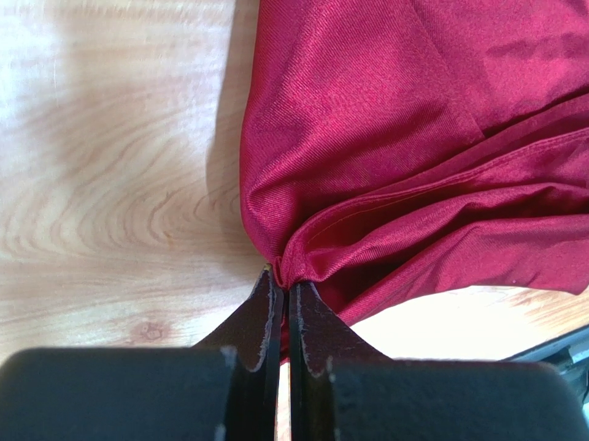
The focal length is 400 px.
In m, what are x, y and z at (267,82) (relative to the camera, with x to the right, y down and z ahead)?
(-0.009, -0.045, 0.129)

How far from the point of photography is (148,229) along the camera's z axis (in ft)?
0.456

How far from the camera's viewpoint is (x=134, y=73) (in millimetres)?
116

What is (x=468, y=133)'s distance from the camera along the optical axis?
0.595 feet

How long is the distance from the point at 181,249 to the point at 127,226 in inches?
0.86

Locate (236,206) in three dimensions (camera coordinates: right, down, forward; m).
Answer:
(-0.022, -0.005, 0.150)

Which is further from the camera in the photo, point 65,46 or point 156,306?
point 156,306

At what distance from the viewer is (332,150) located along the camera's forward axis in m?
0.152

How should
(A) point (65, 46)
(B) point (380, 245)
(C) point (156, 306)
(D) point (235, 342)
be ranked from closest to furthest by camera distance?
(D) point (235, 342), (A) point (65, 46), (C) point (156, 306), (B) point (380, 245)

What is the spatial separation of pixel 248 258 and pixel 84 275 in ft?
0.199

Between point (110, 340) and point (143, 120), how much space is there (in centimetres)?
8.6

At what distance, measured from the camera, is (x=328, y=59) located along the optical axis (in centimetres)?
13.6

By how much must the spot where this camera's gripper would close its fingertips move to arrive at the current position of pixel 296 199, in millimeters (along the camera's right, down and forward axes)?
(4, -28, 3)

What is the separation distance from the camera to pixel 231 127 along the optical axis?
13.6 centimetres

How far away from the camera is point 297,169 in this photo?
14.7 cm

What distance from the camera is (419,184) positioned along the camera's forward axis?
0.176 meters

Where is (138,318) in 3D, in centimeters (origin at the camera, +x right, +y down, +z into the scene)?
(-6.1, 3.8, 15.3)

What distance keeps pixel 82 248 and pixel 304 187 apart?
81mm

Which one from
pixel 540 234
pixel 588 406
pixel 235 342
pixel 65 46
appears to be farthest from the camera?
pixel 588 406

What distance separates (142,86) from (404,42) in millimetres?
96

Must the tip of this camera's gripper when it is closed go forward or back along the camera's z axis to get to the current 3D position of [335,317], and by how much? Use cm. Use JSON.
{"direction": "back", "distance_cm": 5.5}

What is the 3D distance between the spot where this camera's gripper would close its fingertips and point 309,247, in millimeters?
17

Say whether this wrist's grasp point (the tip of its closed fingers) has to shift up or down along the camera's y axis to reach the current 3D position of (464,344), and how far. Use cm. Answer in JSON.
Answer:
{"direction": "down", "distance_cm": 6.6}

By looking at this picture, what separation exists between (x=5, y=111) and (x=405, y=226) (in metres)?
0.148

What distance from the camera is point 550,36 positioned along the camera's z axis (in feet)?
0.589

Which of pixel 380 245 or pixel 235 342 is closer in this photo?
pixel 235 342

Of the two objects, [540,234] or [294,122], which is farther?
[540,234]
